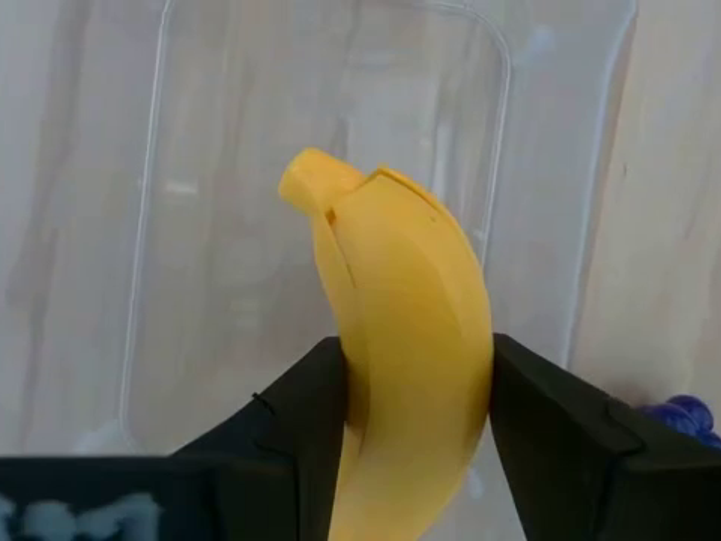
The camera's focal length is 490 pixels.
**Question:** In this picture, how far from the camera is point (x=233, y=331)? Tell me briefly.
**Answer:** Looking through the camera, point (x=233, y=331) is about 17.1 centimetres away.

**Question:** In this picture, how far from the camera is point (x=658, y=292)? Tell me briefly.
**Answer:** Looking through the camera, point (x=658, y=292) is about 17.9 centimetres away.

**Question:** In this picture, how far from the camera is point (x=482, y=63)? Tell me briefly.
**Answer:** Looking through the camera, point (x=482, y=63) is about 17.1 centimetres away.

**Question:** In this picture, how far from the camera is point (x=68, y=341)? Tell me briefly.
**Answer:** Looking through the camera, point (x=68, y=341) is about 16.8 centimetres away.

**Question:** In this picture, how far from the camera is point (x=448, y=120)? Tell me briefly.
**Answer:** Looking through the camera, point (x=448, y=120) is about 17.1 centimetres away.

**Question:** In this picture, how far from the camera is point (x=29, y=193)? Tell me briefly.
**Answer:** Looking through the camera, point (x=29, y=193) is about 16.5 centimetres away.

